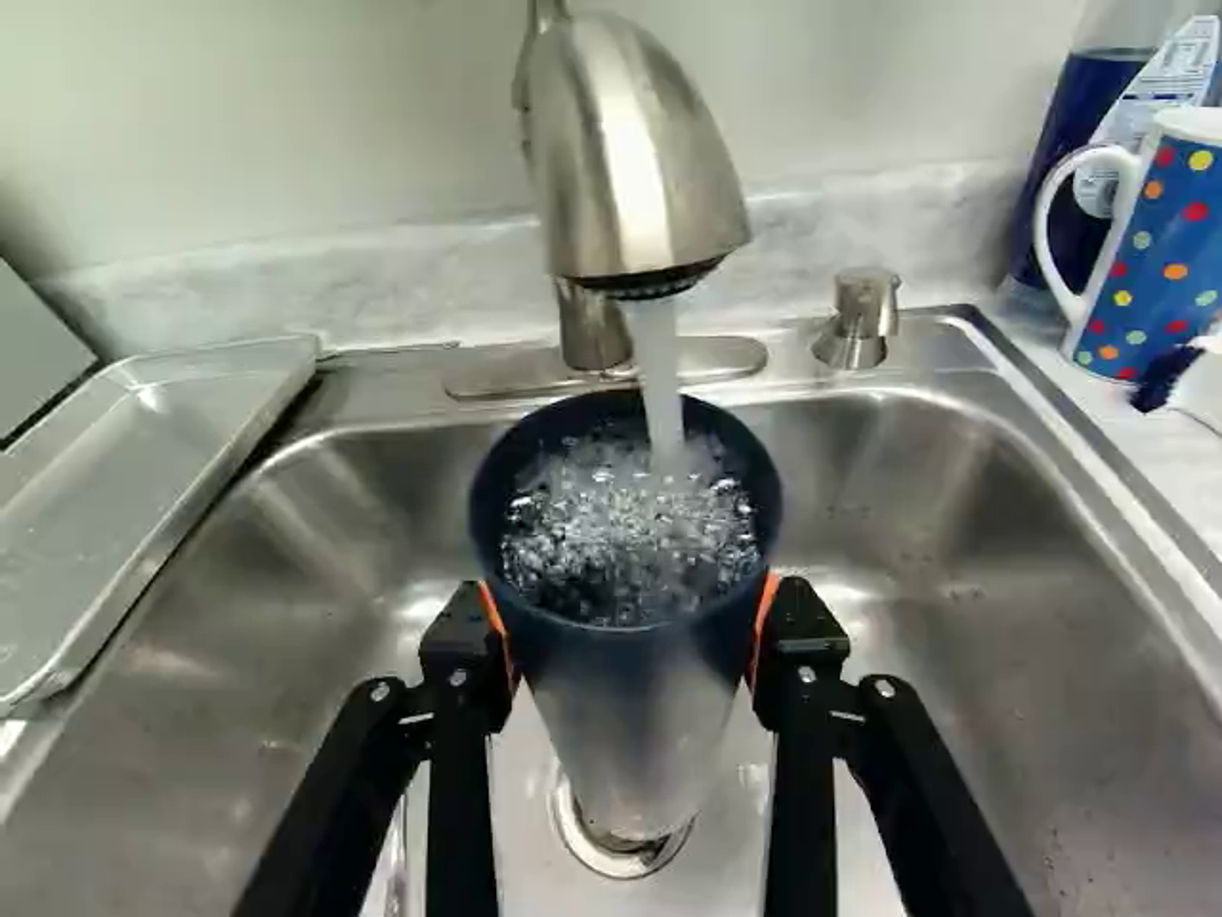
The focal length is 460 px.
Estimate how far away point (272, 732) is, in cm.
32.2
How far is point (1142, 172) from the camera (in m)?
0.240
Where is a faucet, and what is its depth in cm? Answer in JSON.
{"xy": [638, 191], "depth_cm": 9.9}
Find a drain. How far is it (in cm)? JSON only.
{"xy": [617, 858], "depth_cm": 32.2}
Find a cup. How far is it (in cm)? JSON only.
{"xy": [1152, 295], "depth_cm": 26.4}
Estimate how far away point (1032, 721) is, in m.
0.271
